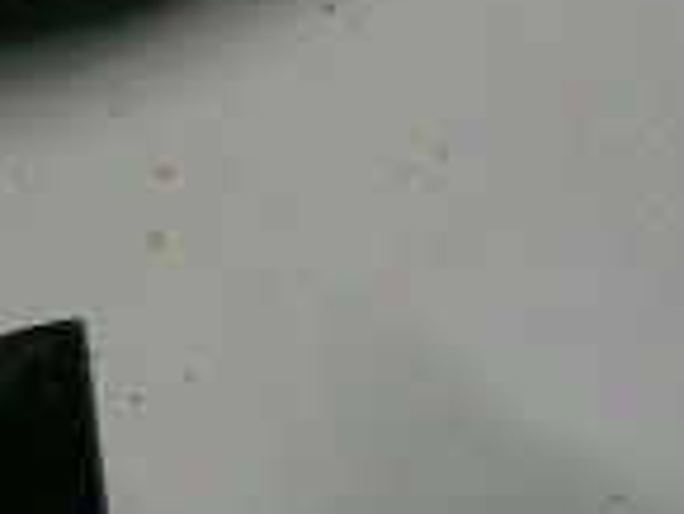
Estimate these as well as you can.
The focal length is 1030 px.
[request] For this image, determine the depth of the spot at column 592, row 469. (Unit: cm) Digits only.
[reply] 11.4
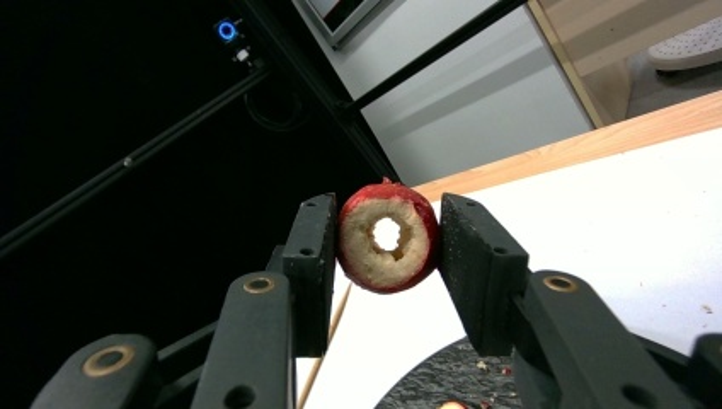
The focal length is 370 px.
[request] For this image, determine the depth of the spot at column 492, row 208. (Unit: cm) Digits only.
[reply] 37.8
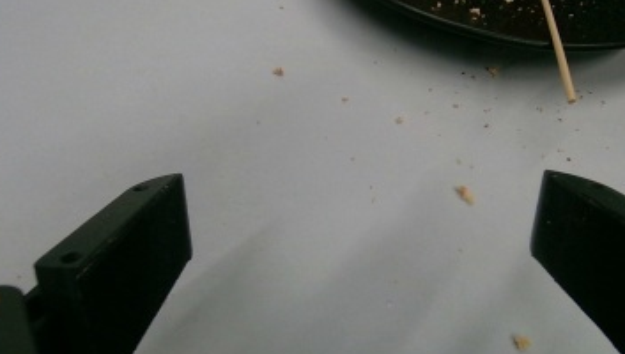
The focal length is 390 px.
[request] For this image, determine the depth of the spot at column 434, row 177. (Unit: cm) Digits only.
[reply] 14.1
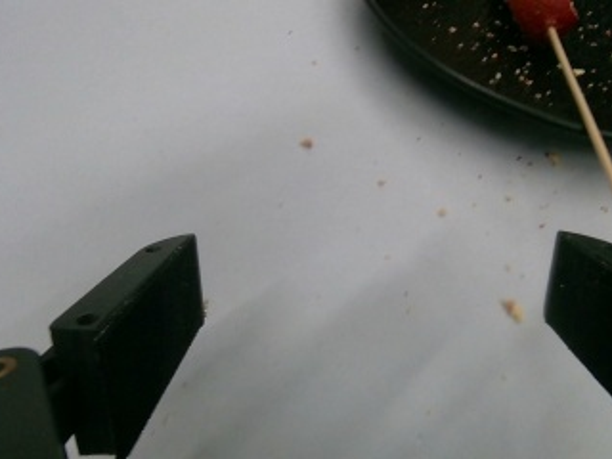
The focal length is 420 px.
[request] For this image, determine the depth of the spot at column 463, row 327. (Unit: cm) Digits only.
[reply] 12.3
